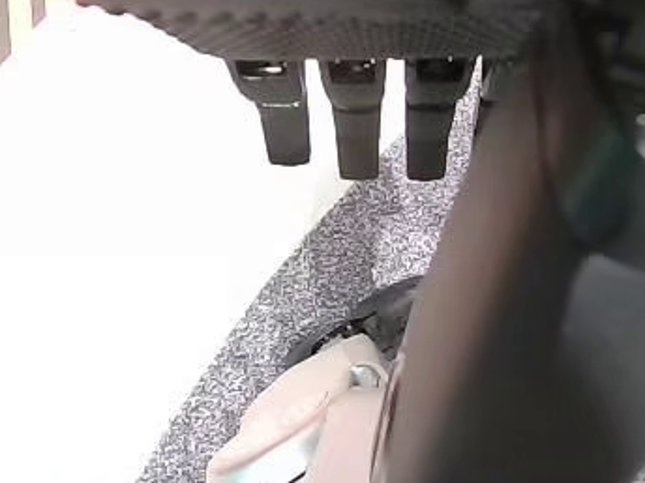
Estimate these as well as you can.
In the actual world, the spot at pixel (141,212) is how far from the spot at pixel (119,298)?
About 10.0 cm apart.
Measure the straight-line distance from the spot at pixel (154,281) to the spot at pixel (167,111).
Estimated: 20.2 cm.
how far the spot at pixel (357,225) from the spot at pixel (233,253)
My estimate is 14.4 cm.
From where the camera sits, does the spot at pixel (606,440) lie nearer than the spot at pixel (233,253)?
Yes
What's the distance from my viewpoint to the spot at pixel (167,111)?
It's 69.0 cm away.
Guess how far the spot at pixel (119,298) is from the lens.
Maybe 67.3 cm.
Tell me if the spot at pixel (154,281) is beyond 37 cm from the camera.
Yes
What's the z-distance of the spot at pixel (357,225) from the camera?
The spot at pixel (357,225) sits about 64.5 cm away.
